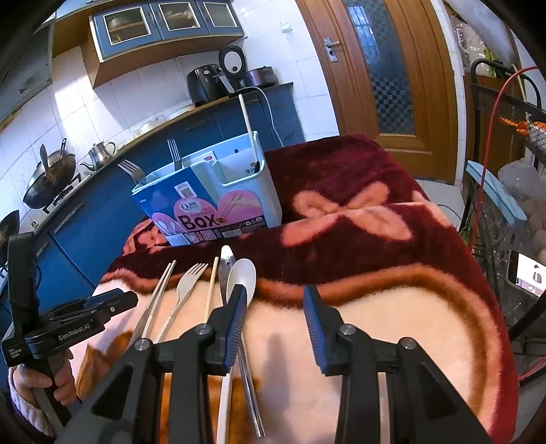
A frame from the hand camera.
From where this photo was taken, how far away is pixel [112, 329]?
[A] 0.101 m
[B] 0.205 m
[B] 0.205 m
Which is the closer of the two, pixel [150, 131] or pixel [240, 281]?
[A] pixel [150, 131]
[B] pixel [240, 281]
[B] pixel [240, 281]
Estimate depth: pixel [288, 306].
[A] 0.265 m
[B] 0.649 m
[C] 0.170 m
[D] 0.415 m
[C] 0.170 m
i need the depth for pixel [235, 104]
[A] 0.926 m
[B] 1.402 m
[A] 0.926 m
